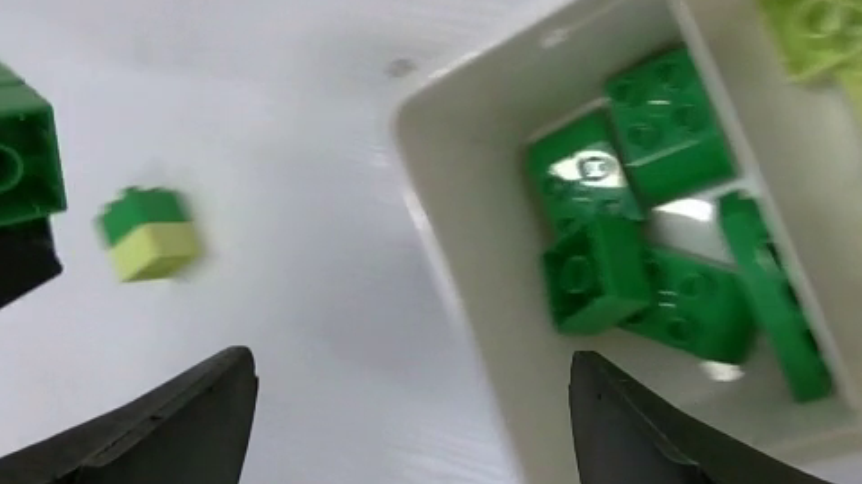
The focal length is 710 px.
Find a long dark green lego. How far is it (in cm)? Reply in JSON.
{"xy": [699, 313], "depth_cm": 24.1}
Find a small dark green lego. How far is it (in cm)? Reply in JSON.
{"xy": [675, 153], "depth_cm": 24.1}
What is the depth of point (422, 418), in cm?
32.4
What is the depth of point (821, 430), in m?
0.184
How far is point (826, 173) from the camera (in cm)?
23.6
